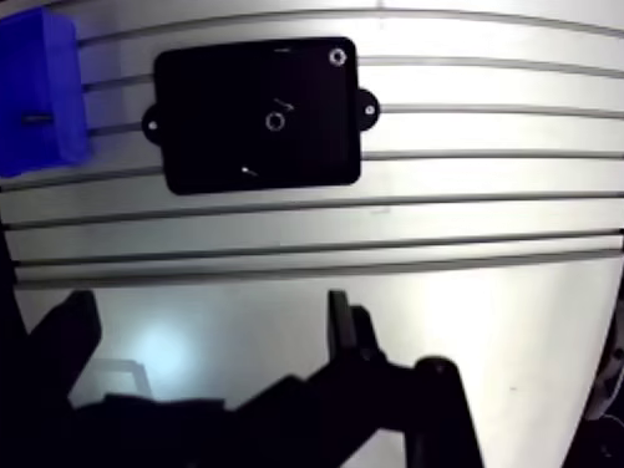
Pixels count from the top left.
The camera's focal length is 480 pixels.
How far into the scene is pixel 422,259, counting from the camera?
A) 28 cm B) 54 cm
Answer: B
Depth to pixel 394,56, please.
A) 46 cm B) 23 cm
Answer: A
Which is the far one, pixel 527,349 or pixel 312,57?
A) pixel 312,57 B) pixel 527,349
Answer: B
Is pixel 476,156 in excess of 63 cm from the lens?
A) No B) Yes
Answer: A
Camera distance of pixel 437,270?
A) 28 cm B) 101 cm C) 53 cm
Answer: C
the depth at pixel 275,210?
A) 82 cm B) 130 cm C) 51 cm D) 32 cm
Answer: C
